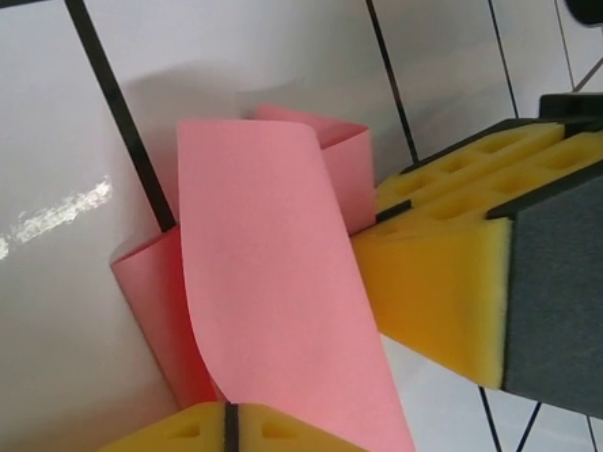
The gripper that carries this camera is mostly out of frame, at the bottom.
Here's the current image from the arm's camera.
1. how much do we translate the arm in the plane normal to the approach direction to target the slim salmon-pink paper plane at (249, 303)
Right by 0.3 centimeters, up by 1.7 centimeters
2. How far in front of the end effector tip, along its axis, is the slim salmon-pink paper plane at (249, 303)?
1.4 centimeters
